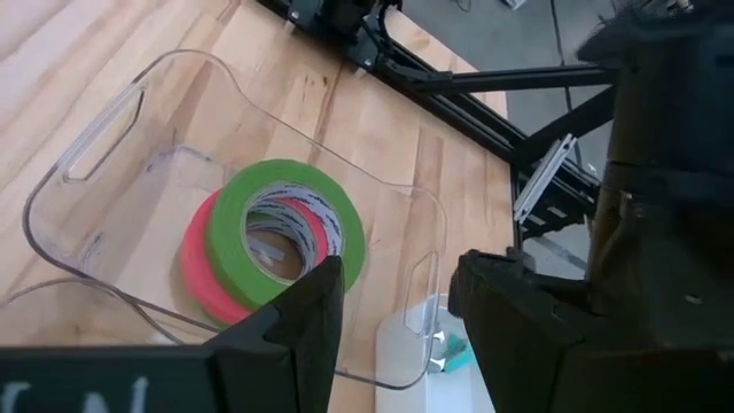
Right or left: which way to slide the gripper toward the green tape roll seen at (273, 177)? It's left for the green tape roll seen at (273, 177).
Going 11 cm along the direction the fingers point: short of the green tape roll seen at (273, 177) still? yes
